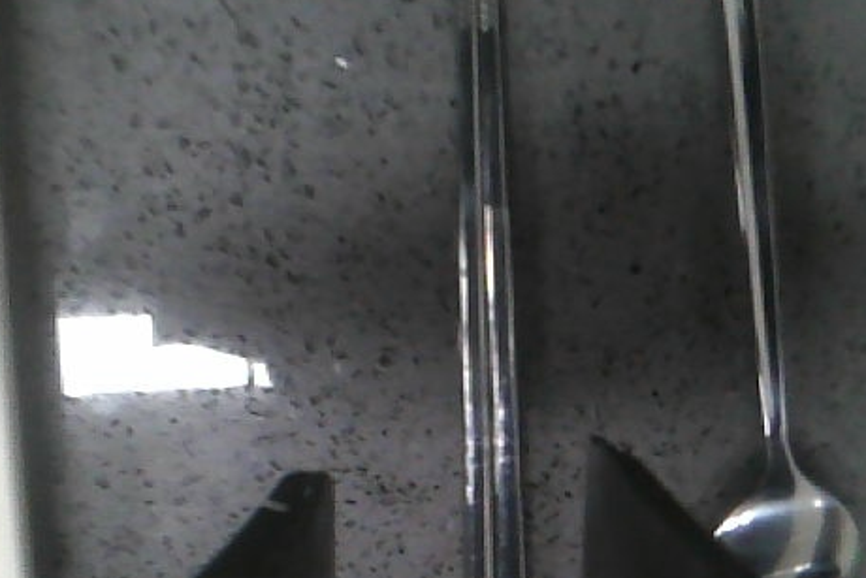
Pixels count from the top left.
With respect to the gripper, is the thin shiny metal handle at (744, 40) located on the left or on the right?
right
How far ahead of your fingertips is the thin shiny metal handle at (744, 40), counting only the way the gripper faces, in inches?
3.7 inches
